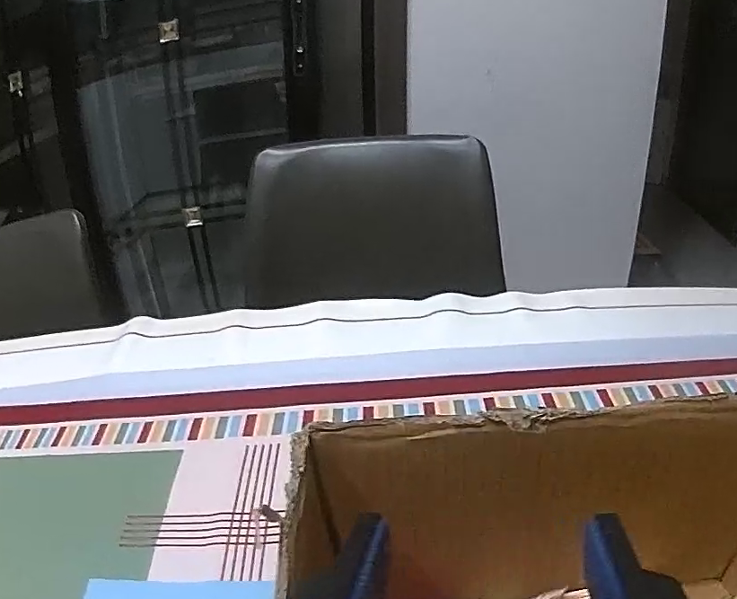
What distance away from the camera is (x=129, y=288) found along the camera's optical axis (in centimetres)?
158.2

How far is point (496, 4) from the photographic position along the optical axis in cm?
106.5

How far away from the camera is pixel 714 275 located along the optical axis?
209.0 cm

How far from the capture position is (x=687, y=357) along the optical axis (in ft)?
1.498

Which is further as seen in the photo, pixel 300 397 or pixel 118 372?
pixel 118 372

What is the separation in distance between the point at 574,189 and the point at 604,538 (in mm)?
1296

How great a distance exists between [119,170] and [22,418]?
109.5cm

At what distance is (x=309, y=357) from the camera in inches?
19.94

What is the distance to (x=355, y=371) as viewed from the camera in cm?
48.2

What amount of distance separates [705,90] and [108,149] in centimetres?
298.3

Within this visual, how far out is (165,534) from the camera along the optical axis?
13.38 inches

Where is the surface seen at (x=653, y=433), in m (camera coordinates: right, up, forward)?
(0.116, -0.053, 0.199)

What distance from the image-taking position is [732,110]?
2340mm

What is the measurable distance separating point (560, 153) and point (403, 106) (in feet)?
1.255

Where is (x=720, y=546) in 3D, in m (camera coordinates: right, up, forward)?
(0.189, -0.132, 0.234)

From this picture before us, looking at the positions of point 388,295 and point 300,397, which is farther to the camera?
point 388,295

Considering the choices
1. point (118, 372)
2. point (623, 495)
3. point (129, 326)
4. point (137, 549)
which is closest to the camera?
point (623, 495)

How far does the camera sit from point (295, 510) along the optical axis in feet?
0.559

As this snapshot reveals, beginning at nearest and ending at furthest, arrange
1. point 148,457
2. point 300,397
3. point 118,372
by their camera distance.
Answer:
point 148,457 < point 300,397 < point 118,372

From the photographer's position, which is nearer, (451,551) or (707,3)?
(451,551)

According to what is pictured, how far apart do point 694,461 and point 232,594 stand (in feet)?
0.885

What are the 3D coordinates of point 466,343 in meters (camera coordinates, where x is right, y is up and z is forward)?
(0.090, -0.040, 0.505)

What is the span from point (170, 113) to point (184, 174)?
0.174 meters
